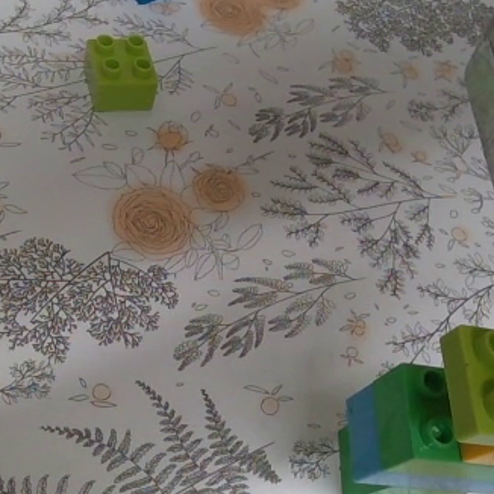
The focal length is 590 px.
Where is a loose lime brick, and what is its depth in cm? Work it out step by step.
Location: (121, 70)
Opposite edges: (121, 37), (121, 111)
Apparent span = 111 - 37 = 74 px
Physical span ≈ 3.9 cm
Depth = focal length * physical span / apparent span = 590 * 3.9 / 74 = 31.1 cm
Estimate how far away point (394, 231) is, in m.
0.317
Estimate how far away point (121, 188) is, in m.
0.290
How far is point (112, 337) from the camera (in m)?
0.256
